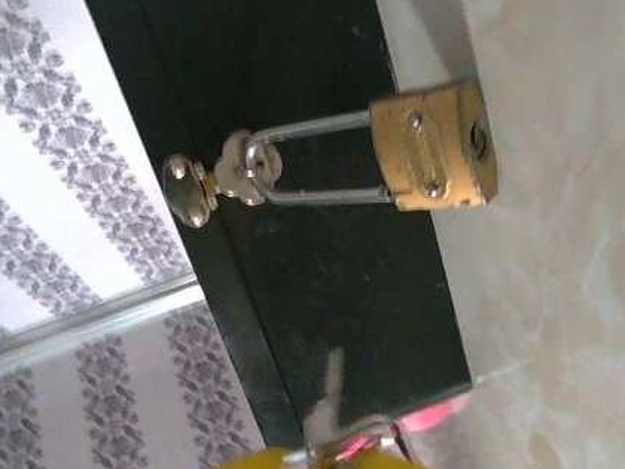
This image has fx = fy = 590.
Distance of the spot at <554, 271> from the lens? Seen from the camera, the spot at <554, 271> lies at a depth of 13.4 centimetres.
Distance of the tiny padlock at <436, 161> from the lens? Seen from the camera, the tiny padlock at <436, 161> lies at a depth of 13.9 centimetres.
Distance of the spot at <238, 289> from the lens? Seen from the camera, the spot at <238, 289> lies at a depth of 20.3 centimetres.
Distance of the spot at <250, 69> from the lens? Seen from the camera, the spot at <250, 69> lies at a depth of 18.7 centimetres.
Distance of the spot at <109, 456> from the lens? Seen from the camera, the spot at <109, 456> lies at a depth of 77.3 centimetres.
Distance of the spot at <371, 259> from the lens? Seen from the camera, the spot at <371, 259> lies at a depth of 21.0 centimetres.
